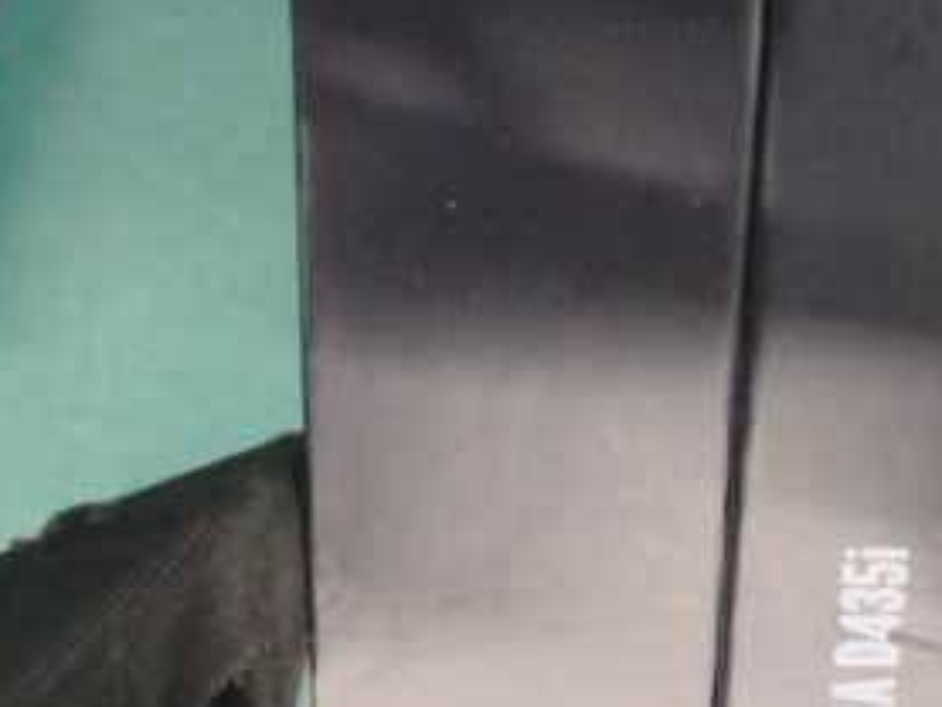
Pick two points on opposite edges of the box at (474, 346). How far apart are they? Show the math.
Real span: about 2.7 cm
Edge pixels: (311, 346), (736, 346)
Span in the image = 736 - 311 = 425 px
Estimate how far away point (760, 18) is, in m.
0.13
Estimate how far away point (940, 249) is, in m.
0.14
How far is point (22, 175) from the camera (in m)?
0.30
